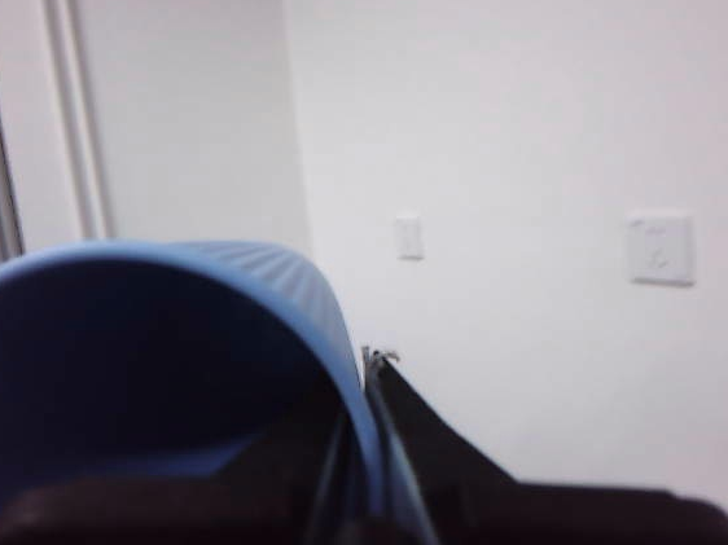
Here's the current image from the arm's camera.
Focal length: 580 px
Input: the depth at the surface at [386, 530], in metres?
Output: It's about 0.07 metres away.
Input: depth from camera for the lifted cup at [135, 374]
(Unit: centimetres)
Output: Its depth is about 17 centimetres.
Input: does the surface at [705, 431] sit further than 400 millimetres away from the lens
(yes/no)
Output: yes
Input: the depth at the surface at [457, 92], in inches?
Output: The camera is 39 inches from the surface at [457, 92].
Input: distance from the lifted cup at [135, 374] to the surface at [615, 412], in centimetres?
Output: Roughly 86 centimetres.
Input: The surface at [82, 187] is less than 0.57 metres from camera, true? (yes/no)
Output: no
